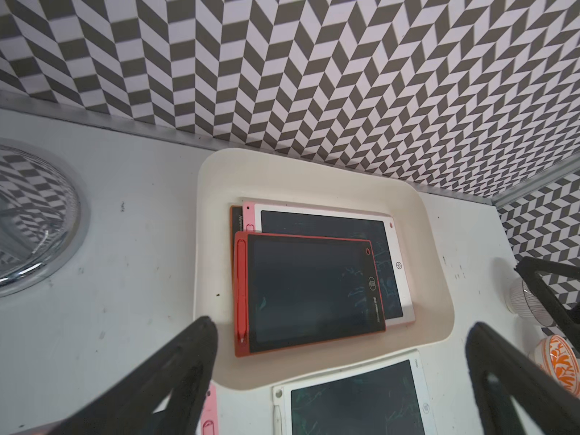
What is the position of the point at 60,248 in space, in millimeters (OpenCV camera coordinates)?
(-242, 31, 281)

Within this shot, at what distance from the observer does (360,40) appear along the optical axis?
0.298m

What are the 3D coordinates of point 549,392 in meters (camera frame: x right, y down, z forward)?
(0.066, 0.042, 0.055)

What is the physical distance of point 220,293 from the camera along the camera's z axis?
32.8 cm

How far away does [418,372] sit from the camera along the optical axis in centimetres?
38.3

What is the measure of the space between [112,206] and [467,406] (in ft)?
2.020

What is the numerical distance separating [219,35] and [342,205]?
0.957 ft

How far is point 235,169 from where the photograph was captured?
0.364 m

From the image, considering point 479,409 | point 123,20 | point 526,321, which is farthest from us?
point 526,321

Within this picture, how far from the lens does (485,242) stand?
618 millimetres

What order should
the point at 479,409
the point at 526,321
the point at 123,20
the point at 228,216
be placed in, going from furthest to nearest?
the point at 526,321
the point at 228,216
the point at 123,20
the point at 479,409

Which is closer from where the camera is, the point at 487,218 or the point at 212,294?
the point at 212,294

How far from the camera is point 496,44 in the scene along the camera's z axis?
0.309 metres

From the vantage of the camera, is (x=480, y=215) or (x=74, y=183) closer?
(x=74, y=183)

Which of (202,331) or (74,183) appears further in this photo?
(74,183)

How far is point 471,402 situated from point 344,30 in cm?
58.0

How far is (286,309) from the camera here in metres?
0.338

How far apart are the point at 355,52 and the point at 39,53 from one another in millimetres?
354

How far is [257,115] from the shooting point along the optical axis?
371 millimetres

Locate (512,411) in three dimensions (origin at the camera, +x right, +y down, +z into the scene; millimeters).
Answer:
(70, 57, 69)

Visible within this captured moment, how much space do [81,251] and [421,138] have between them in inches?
20.91

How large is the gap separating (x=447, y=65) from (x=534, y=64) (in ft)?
0.471

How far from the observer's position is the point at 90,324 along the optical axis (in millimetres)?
267
